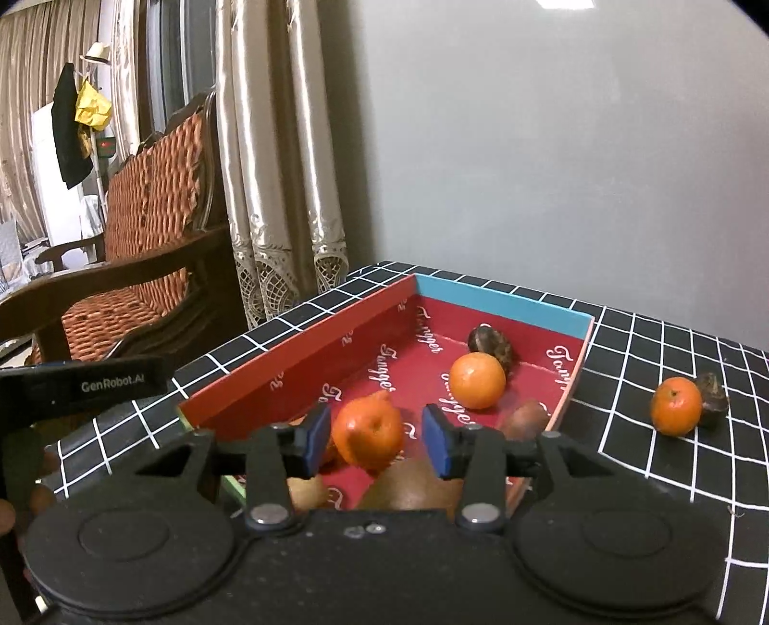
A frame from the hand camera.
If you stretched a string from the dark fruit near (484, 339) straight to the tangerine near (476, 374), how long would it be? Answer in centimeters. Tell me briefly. Around 4.2 centimeters.
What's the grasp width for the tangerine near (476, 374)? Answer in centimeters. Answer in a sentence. I'd say 3.9 centimeters.
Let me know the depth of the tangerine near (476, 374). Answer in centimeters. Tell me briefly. Roughly 22.6 centimeters from the viewpoint.
